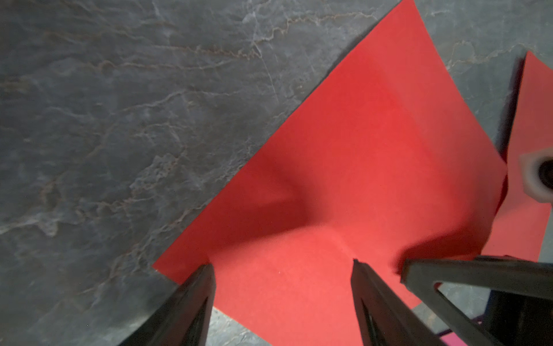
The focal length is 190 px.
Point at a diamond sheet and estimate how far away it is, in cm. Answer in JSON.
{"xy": [344, 168], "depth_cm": 11.9}
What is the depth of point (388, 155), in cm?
13.0
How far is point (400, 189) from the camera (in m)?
0.137
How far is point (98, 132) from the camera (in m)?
0.075
